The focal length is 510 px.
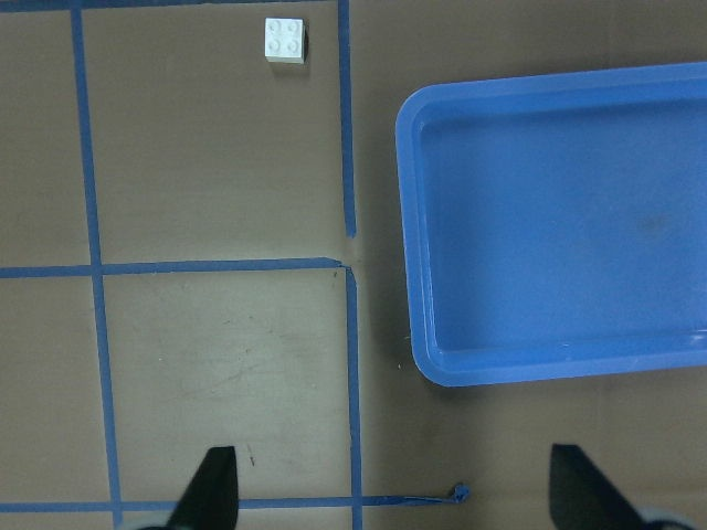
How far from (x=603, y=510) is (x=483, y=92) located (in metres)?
0.387

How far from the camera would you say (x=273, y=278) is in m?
0.487

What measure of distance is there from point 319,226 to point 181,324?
0.533 ft

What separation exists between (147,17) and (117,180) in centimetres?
15.0

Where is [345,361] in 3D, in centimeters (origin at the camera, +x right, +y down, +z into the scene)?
(-1.1, 9.1, 49.4)

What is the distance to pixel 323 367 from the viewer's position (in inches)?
19.49

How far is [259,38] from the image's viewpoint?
0.465 meters

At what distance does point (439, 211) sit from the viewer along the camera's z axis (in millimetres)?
477

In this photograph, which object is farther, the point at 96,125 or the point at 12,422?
the point at 12,422

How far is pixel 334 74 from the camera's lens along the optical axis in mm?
467

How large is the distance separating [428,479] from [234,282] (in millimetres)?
271

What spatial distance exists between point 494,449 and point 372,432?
12.0 cm

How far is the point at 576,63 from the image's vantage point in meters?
0.463

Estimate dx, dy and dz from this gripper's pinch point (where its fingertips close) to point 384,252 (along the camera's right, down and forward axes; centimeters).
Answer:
(1.5, -7.1, 32.3)

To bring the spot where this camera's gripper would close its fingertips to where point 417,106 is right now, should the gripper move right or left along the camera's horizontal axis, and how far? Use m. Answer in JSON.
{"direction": "right", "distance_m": 0.039}

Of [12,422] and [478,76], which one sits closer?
[478,76]

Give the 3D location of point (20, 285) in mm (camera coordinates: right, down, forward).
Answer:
(-322, 18, 489)

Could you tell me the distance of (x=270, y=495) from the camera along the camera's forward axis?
0.510 m

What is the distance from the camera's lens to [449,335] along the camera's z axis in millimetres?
489

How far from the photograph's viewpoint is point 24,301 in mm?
491

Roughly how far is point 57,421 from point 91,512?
100 mm

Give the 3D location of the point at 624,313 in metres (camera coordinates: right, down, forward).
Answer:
(0.254, 0.043, 0.485)

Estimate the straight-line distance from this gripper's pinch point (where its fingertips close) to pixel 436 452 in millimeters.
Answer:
371

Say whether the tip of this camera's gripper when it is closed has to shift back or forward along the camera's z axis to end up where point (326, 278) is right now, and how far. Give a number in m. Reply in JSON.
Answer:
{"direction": "forward", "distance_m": 0.326}

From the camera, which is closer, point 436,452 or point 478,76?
point 478,76
